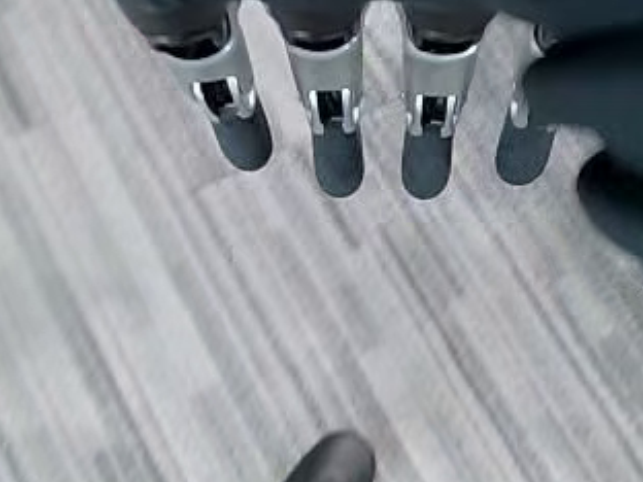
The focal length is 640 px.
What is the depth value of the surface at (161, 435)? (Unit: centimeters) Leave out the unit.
56.2
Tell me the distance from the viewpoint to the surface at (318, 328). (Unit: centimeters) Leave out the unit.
58.5
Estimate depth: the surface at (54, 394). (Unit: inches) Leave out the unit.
22.5
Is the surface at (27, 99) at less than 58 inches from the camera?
Yep
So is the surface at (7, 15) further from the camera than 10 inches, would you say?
Yep
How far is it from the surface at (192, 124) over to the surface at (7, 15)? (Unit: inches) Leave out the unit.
8.2
